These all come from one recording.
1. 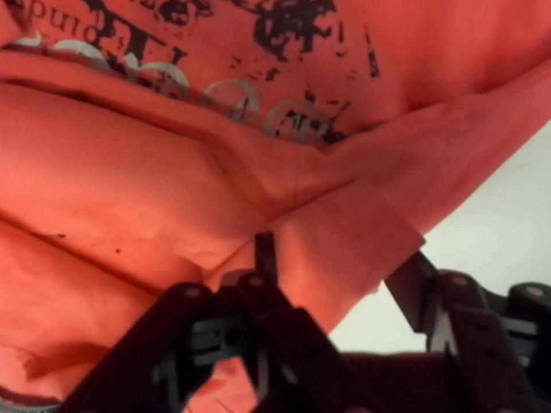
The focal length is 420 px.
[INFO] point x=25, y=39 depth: 14 cm
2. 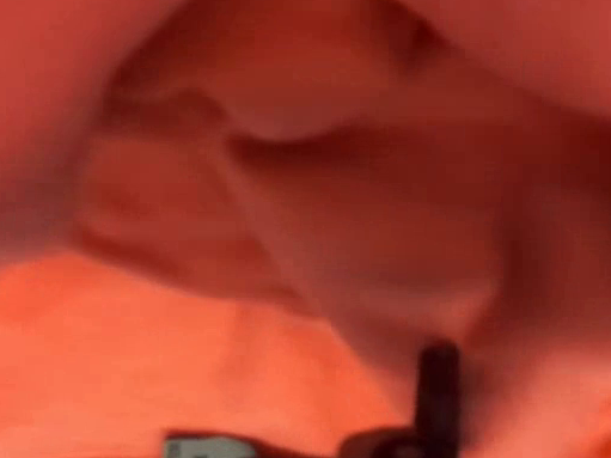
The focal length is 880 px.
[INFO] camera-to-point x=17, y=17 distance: 8 cm
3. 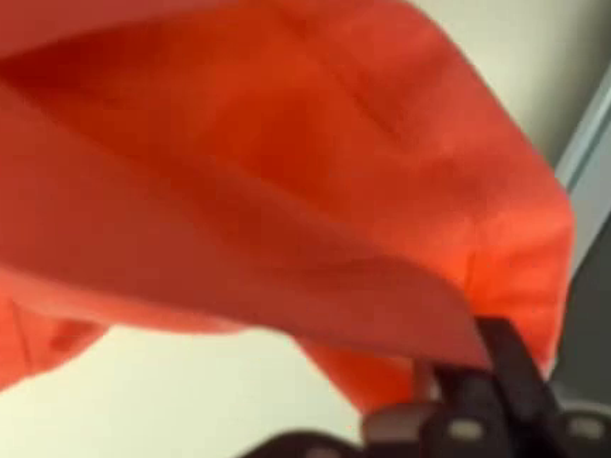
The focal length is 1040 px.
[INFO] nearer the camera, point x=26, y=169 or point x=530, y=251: point x=26, y=169
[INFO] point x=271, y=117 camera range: 19 cm
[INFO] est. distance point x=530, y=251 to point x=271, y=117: 5 cm
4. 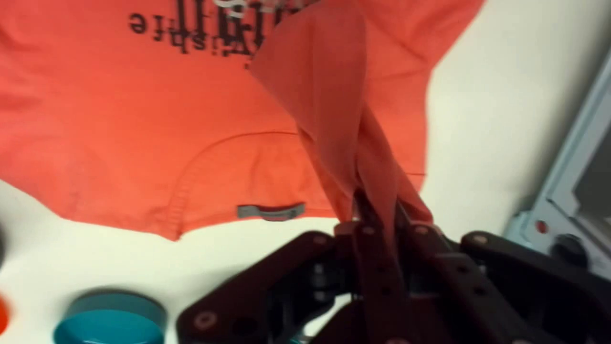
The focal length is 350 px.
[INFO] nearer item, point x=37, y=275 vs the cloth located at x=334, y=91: the cloth located at x=334, y=91
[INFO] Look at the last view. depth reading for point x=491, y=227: 41 cm
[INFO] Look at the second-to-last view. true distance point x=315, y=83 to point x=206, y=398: 20 cm
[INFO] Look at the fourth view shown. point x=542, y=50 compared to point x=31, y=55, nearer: point x=31, y=55
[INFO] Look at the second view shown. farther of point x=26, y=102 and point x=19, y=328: point x=19, y=328
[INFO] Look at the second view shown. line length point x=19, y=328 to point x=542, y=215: 11 cm
